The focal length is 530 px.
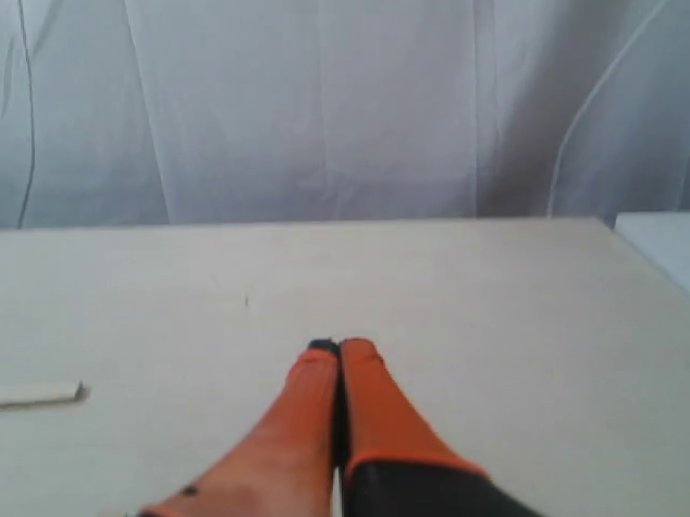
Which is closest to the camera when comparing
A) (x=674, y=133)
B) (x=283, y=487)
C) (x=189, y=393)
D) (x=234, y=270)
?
(x=283, y=487)

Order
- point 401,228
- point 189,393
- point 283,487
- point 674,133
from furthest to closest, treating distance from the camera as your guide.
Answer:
point 674,133
point 401,228
point 189,393
point 283,487

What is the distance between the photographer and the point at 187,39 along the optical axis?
0.699 meters

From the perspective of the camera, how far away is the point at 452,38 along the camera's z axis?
0.693 meters

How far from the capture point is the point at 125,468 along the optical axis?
369 mm

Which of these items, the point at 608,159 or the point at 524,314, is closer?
the point at 524,314

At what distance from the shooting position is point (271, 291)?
0.565 metres

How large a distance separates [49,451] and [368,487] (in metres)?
0.394

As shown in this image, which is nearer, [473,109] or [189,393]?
[189,393]

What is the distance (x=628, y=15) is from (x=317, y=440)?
0.777m

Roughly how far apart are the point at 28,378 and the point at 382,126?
0.519 m

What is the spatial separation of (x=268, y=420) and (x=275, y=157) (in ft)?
2.355

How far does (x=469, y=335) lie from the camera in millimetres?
490

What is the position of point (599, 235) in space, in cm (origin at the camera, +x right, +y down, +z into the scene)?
(31.2, -2.8, 66.4)

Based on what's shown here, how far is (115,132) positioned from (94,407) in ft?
1.545

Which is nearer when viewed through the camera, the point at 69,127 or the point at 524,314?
the point at 524,314

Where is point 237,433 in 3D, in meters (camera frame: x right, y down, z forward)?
(-0.077, 0.126, 0.395)

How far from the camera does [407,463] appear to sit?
0.072 m

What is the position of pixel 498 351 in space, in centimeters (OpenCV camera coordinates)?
(13.3, 8.0, 47.0)

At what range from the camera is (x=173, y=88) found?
73.0cm

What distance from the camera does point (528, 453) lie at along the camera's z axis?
1.224 ft

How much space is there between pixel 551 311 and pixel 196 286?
36.2 centimetres

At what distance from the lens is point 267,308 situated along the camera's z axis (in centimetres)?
53.6
